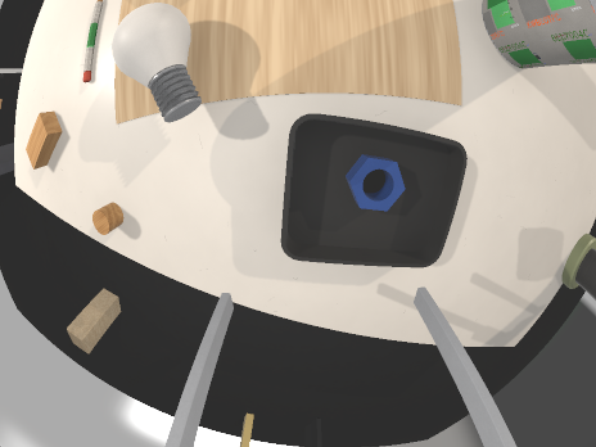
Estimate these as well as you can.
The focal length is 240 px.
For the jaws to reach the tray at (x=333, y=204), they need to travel 0.011 meters right, 0.020 meters up and 0.074 meters forward.
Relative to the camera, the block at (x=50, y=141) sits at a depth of 0.129 meters.
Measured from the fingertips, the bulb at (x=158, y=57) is 0.153 meters away.
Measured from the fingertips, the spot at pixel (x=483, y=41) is 0.220 meters away.
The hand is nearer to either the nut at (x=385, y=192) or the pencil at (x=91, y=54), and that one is the nut.
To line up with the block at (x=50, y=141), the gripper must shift left.
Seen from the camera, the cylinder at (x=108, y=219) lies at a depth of 0.150 meters.
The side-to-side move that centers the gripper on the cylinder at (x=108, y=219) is 0.172 meters left.
